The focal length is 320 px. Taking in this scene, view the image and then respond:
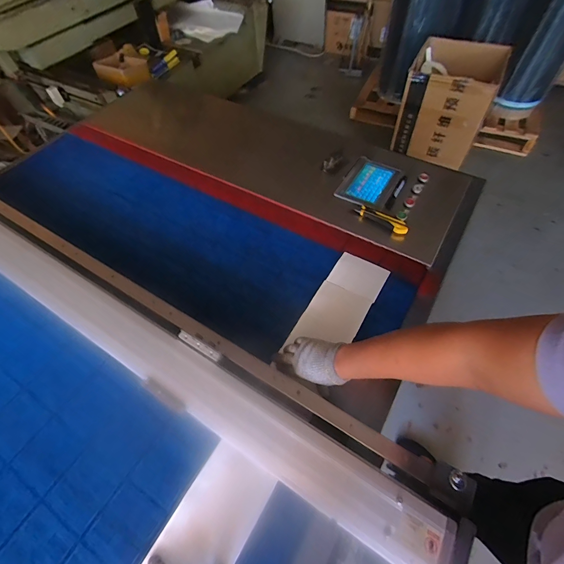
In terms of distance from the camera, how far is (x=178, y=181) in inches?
38.91

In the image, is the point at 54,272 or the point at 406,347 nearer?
the point at 406,347

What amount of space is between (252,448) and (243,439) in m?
0.019

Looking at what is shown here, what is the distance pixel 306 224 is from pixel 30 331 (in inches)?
28.52

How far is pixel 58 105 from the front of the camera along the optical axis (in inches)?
78.08

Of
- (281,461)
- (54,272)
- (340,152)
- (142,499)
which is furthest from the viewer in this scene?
(340,152)

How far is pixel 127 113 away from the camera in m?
1.919

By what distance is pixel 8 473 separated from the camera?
0.580 m

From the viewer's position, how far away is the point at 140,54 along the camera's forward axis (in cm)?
216.1

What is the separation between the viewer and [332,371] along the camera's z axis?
529 millimetres

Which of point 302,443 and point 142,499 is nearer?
point 302,443

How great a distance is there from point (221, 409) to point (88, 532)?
29.6 centimetres

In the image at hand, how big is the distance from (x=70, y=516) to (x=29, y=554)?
0.225 ft

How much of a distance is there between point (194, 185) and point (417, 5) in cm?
218.6

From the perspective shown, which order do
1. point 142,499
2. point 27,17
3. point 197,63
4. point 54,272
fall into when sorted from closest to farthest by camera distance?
point 142,499
point 54,272
point 27,17
point 197,63

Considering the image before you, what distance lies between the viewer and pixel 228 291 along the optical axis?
764mm

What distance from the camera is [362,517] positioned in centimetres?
44.0

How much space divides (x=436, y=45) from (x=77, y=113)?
7.890ft

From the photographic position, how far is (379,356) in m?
0.441

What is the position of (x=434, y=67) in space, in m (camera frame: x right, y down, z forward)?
(1.006, -1.410, 2.090)

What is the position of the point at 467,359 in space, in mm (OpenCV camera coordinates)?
(199, 84, 341)

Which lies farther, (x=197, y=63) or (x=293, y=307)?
(x=197, y=63)

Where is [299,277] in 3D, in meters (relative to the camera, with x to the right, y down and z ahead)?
(0.043, -0.010, 0.768)
